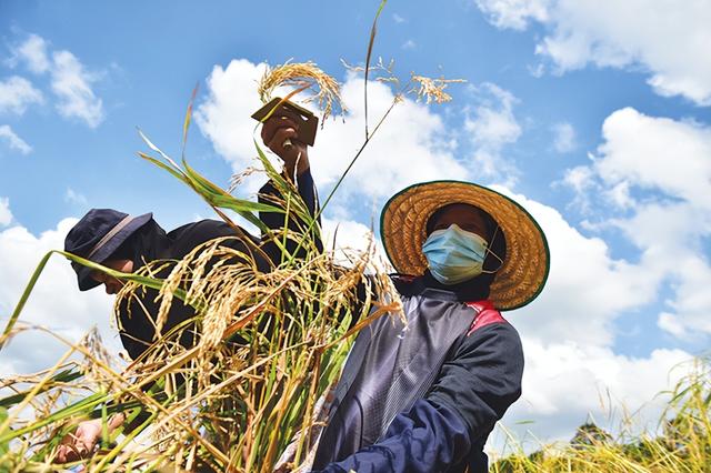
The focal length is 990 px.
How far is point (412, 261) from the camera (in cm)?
264.8
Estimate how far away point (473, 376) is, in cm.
189.5
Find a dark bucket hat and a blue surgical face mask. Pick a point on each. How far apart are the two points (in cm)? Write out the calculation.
Dark bucket hat: at (100, 239), depth ~ 255.7 cm
Blue surgical face mask: at (454, 254), depth ~ 222.4 cm
Offset in the image plane ~ 88.1 cm
Depth offset = 255.7 - 222.4 = 33.3 cm
Distance = sqrt(offset in the image plane**2 + depth offset**2) = sqrt(88.1**2 + 33.3**2) = 94.2 cm
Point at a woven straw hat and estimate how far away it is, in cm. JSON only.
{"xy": [493, 203], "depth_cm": 235.5}
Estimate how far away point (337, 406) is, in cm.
188.7
